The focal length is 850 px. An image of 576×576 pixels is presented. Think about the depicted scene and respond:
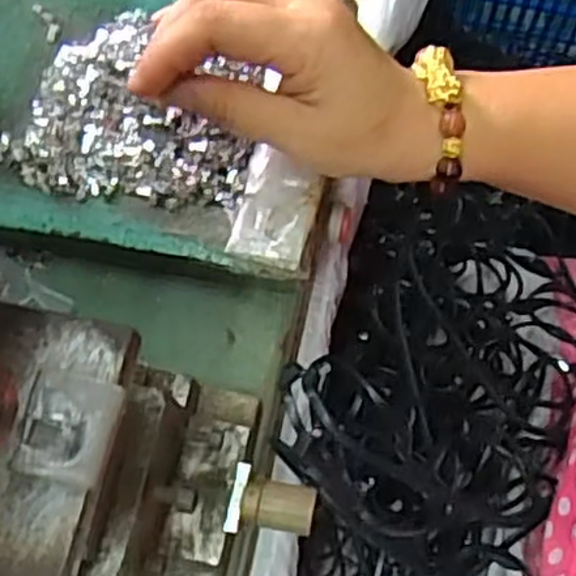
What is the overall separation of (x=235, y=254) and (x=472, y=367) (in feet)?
0.56

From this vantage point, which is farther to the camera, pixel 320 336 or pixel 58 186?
pixel 320 336

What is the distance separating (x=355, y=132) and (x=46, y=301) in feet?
0.52

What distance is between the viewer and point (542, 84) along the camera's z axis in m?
0.38

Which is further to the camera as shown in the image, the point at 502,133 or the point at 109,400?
the point at 502,133

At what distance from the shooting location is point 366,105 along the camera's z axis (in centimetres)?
34.3

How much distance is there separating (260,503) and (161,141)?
6.86 inches

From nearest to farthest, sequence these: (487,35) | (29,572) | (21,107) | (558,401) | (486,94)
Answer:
(29,572) < (486,94) < (21,107) < (558,401) < (487,35)

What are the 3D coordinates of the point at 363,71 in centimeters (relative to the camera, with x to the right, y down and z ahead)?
(3.1, -8.8, 33.9)

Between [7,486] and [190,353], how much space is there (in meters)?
0.16

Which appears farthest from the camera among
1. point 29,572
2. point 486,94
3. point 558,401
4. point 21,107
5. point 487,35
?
point 487,35

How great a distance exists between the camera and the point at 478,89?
373mm

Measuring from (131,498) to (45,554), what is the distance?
0.07 m

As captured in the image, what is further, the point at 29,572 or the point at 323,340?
the point at 323,340

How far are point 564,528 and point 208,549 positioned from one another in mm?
153

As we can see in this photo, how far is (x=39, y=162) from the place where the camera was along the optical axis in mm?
399

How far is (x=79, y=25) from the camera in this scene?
42.6cm

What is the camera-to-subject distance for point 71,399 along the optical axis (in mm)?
241

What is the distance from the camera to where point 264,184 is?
1.265 feet

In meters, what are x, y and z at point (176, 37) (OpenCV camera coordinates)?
(-0.043, -0.097, 0.326)

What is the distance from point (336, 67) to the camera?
1.088 ft

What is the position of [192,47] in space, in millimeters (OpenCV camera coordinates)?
(-37, -94, 328)

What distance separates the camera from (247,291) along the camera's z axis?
0.40 metres
